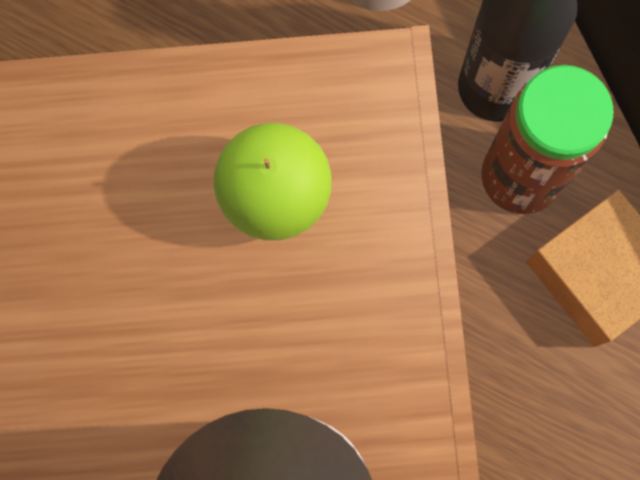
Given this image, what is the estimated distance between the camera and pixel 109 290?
494mm

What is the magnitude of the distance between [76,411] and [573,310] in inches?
14.14

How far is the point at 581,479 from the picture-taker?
0.650 metres

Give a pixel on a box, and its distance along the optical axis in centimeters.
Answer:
(608, 270), 63.4 centimeters

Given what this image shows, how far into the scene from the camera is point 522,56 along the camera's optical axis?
1.920ft

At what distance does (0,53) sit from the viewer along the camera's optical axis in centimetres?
73.2

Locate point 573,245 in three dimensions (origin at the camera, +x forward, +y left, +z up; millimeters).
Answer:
(638, -179, -4)

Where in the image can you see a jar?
[547,138]

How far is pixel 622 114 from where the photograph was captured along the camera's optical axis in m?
0.706

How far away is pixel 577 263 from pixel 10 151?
0.381 metres

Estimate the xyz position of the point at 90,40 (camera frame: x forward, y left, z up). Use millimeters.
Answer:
(732, 184, 160)

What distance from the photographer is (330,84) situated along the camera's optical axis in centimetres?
51.5

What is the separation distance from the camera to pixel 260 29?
2.393ft

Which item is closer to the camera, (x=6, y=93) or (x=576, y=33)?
(x=6, y=93)

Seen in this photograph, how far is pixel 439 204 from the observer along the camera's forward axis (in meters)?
0.498

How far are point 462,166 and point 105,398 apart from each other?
1.125 ft

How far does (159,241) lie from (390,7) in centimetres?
32.7

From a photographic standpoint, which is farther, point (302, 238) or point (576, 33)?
point (576, 33)
